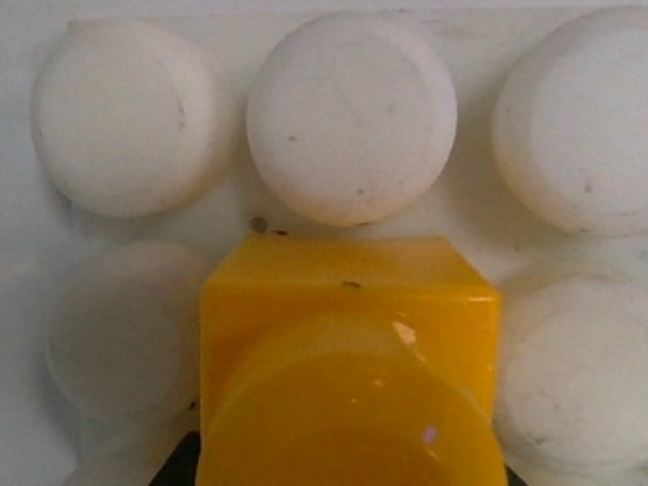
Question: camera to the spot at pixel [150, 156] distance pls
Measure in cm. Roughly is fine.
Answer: 10 cm

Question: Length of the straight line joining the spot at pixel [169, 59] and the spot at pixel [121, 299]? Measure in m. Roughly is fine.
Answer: 0.03 m

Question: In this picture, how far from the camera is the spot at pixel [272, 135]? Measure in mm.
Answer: 98 mm

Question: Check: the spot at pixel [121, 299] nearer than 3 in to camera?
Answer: nope

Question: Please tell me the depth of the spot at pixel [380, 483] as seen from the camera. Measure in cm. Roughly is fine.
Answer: 6 cm

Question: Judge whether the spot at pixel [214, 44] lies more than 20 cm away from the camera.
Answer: nope

